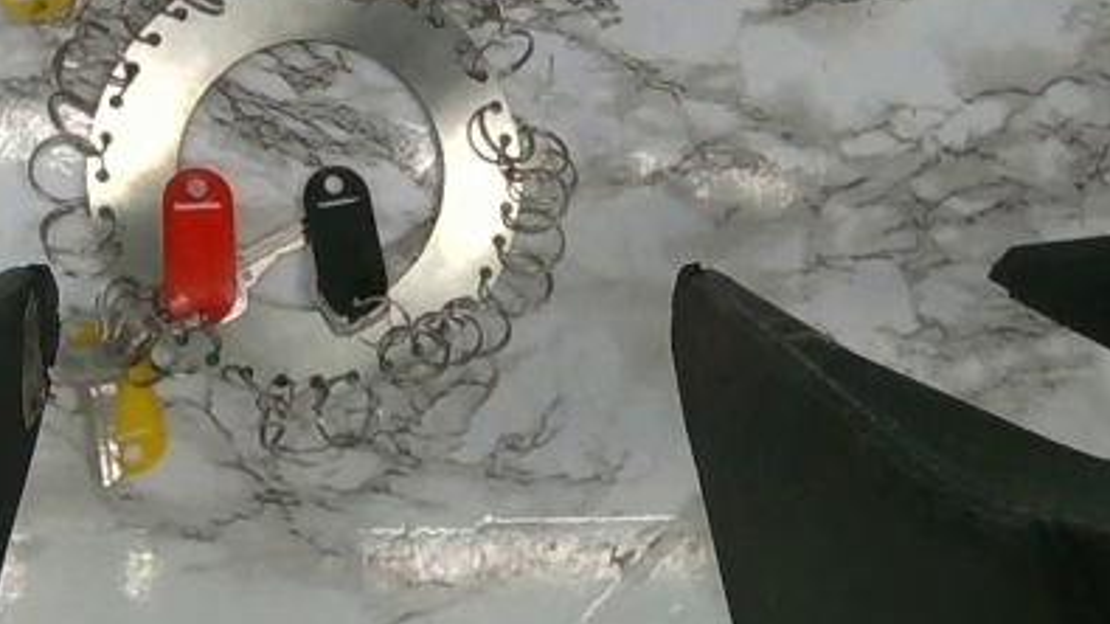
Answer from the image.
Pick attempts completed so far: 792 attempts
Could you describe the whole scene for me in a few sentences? A shiny, flat metal ring with many small wire loops around its rim rests on a white and grey marbled surface. Red and black tags lie across the ring, and a yellow tag with a key hangs off its lower left side. Dark gripper fingers reach in from the left and right.
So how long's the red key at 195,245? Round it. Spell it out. five centimetres
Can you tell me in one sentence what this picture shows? A flat metal ring edged with small wire loops lies on a marbled surface, holding keys with coloured tags, with dark gripper fingers at the edges of the view.
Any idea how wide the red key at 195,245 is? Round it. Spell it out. two centimetres
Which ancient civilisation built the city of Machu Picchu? The Inca
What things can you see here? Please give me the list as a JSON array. ["flat metal ring", "small wire loops", "red key tag", "black key tag", "yellow key tag", "keys", "marbled surface", "dark gripper fingers"]
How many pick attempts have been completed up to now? So far, 792 pick attempts have been completed.
